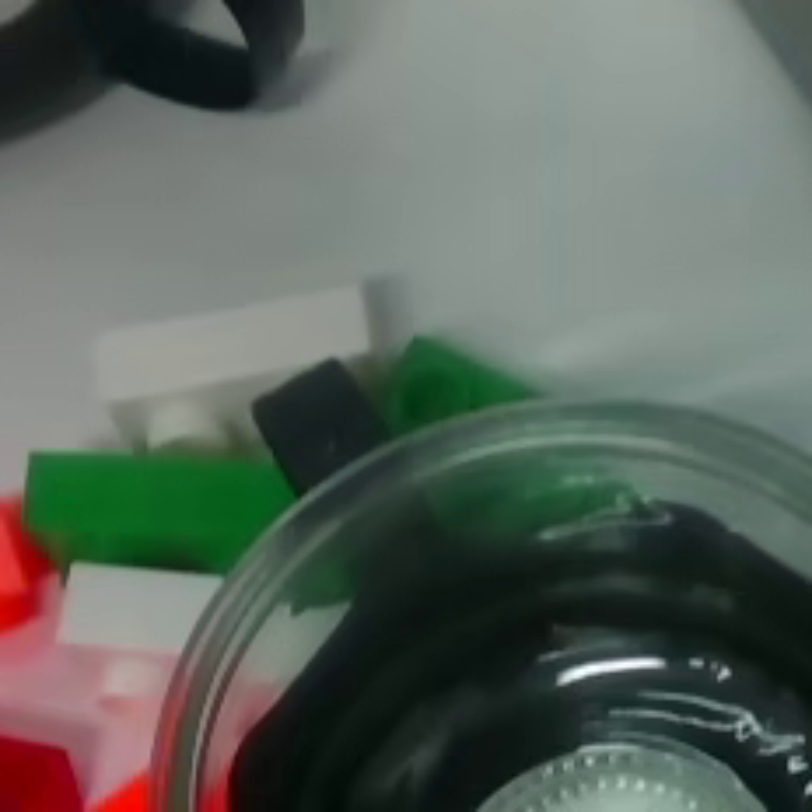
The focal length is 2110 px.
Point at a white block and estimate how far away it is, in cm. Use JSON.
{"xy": [173, 383], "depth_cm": 24.4}
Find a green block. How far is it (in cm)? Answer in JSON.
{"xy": [113, 509], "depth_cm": 23.9}
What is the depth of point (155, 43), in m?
0.263
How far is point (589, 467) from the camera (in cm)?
21.0
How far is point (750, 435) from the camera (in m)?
0.208
